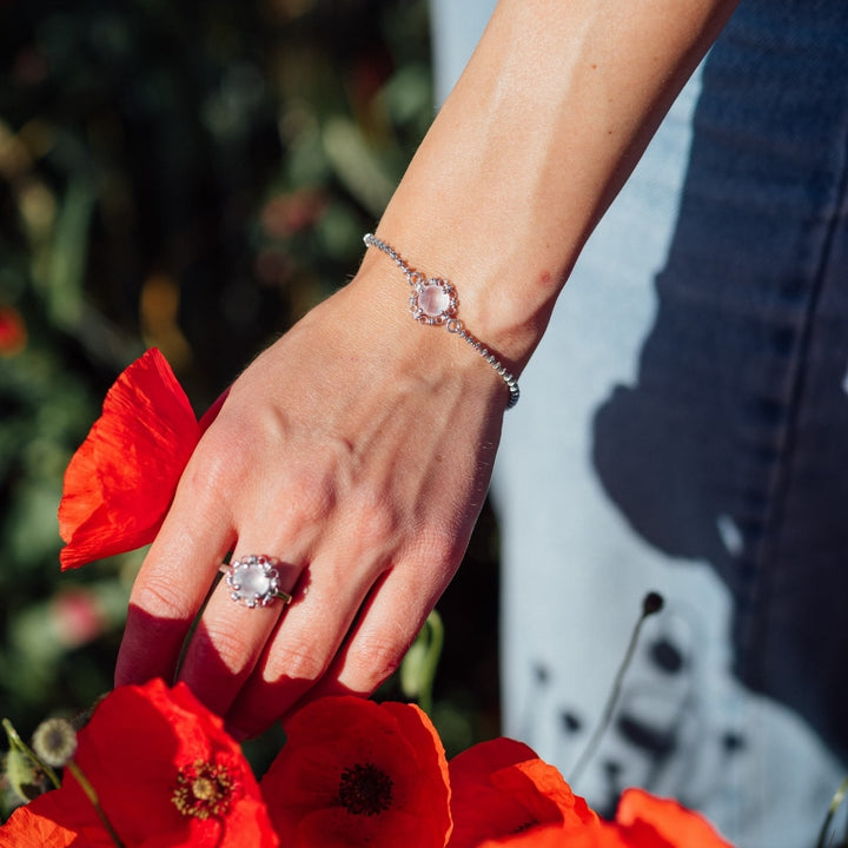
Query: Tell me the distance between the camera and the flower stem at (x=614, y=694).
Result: 16.1 inches.
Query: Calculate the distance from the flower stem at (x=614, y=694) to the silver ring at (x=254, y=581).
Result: 4.1 inches.
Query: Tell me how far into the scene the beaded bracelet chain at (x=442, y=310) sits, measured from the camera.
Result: 16.8 inches.
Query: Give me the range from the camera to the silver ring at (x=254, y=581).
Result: 15.3 inches.
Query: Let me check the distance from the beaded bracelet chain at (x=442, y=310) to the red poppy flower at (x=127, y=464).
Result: 4.2 inches.
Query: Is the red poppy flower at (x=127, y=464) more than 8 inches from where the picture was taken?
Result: Yes.
